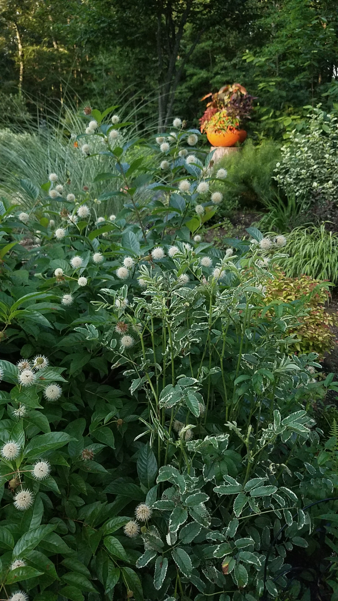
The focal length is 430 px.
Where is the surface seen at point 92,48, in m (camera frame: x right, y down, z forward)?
(-1.27, -4.18, 7.14)

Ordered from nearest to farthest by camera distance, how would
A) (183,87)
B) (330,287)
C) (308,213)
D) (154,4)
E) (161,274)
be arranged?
(161,274), (330,287), (308,213), (154,4), (183,87)

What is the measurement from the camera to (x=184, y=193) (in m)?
1.45

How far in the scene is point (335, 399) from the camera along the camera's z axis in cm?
209

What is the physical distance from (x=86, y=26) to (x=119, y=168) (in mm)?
6468

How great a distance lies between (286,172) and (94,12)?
4205 mm

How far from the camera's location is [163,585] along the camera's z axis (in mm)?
912

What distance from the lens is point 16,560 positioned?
2.30ft

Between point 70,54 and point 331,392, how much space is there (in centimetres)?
1331

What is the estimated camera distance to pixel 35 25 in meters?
12.2

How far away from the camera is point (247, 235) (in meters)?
4.11

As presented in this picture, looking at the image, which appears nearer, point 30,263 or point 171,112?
point 30,263

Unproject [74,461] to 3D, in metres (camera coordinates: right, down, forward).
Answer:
(-0.20, 0.34, 0.90)

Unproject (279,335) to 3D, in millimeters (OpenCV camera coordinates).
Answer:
(290, 90, 1124)

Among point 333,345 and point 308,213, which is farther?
point 308,213

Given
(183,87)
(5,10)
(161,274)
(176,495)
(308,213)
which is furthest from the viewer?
(5,10)

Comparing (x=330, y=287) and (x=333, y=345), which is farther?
(x=330, y=287)

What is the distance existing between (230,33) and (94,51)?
277 centimetres

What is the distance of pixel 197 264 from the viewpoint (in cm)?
110

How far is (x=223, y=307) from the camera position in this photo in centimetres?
93

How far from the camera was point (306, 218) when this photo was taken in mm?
3973

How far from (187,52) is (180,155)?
29.1ft

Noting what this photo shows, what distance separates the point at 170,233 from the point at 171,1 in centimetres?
486
